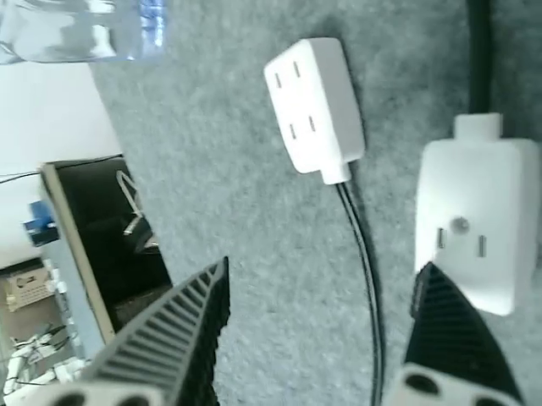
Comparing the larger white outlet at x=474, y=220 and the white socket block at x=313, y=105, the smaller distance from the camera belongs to the larger white outlet.
